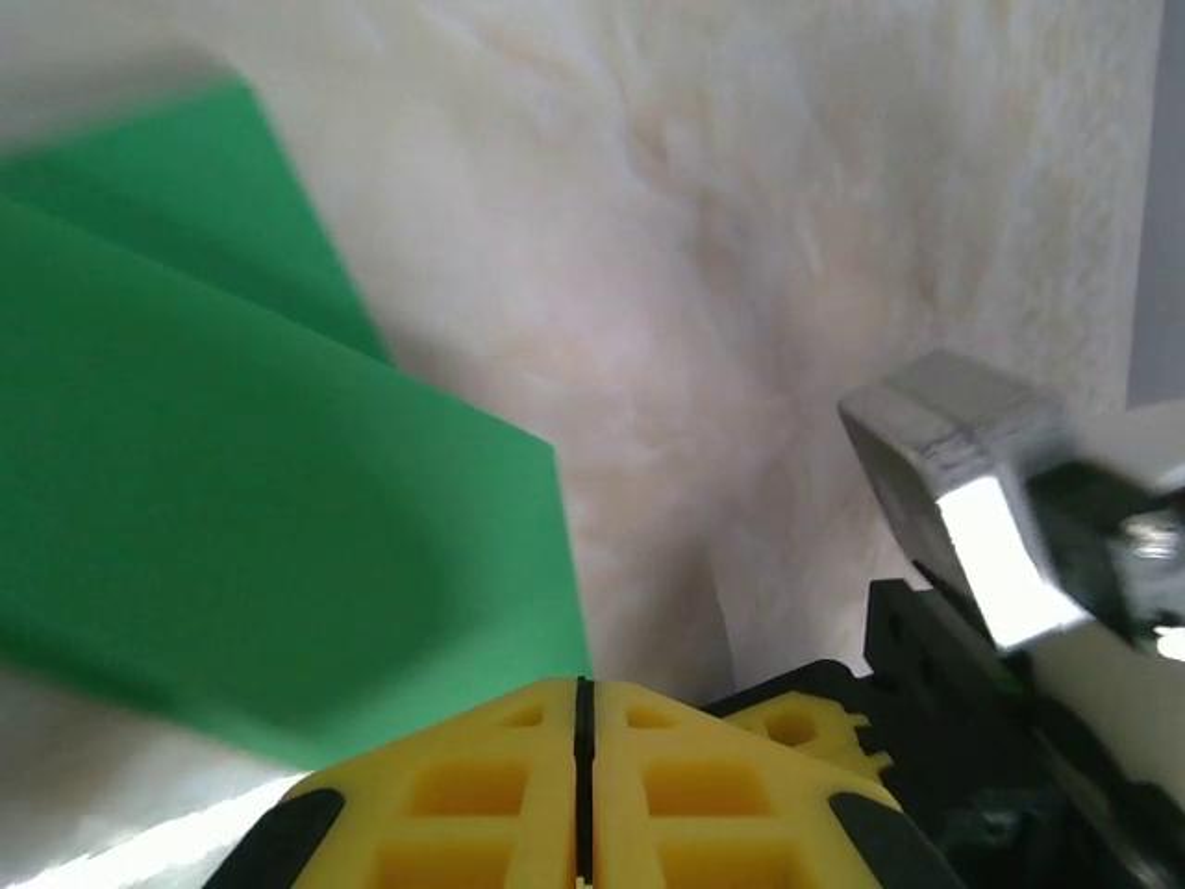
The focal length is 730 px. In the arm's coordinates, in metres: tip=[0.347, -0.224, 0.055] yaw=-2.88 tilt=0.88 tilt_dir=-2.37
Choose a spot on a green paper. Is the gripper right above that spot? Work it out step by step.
Green paper: at (187, 184)
Spot straight below the gripper: (415, 645)
Error right in the image ≈ -0.035 m
Error up in the image ≈ 0.068 m
Image right, in the arm's axes = (cos(yaw), sin(yaw)) = (cos(-2.88), sin(-2.88)) = (-0.966, -0.259)
Image up, in the arm's axes = (-sin(yaw), cos(yaw)) = (0.259, -0.966)
Move = error right · image right + error up · image up = -0.035 · (-0.966, -0.259) + 0.068 · (0.259, -0.966) = (0.051, -0.057) m
Target = tip + move = (0.347, -0.224) + (0.051, -0.057) = (0.398, -0.281) m
Distance to move = √(0.051² + (-0.057)²) = 0.076 m
Lined up (within 0.02 m)? 0.076 ≥ 0.02, so no
